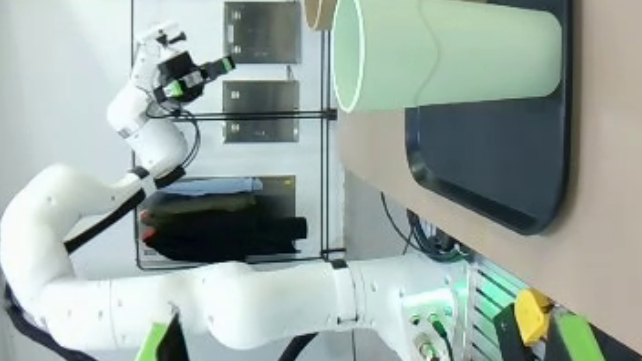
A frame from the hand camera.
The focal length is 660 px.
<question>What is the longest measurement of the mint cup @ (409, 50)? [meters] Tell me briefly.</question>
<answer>From one end to the other, the mint cup @ (409, 50) is roughly 0.171 m.</answer>
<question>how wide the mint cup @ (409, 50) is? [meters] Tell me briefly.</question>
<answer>Width-wise, the mint cup @ (409, 50) comes in at 0.071 m.</answer>
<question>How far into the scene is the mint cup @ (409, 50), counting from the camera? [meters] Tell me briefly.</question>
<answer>From where the picture was taken, the mint cup @ (409, 50) is about 0.424 m away.</answer>
